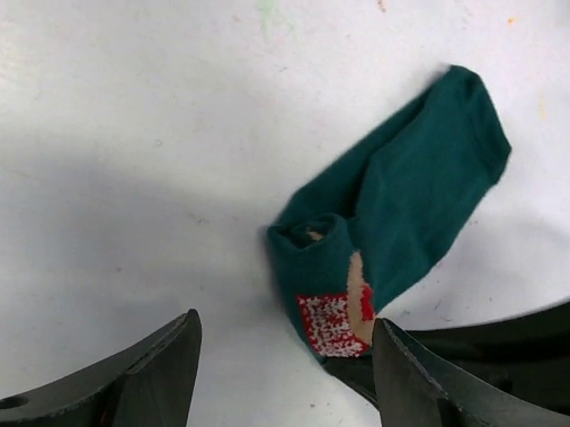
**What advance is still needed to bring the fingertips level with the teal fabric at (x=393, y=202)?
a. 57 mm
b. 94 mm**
b

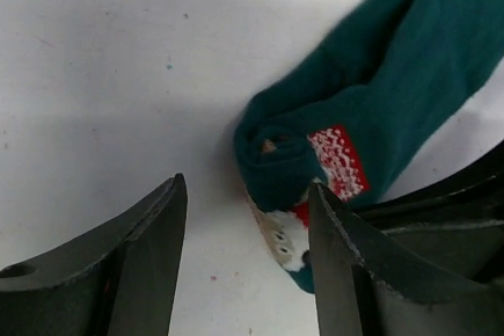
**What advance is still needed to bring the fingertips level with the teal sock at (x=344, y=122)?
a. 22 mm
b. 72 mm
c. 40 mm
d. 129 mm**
c

